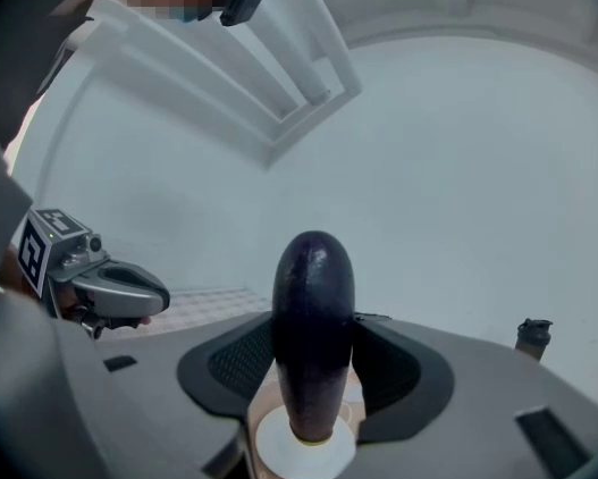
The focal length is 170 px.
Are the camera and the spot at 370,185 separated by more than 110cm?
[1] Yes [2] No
2
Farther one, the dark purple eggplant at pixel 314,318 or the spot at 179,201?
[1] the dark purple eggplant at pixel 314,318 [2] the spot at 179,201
2
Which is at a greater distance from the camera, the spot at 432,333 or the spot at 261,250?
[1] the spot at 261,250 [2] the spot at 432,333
1
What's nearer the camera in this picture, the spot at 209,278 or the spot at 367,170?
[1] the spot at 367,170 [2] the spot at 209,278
1
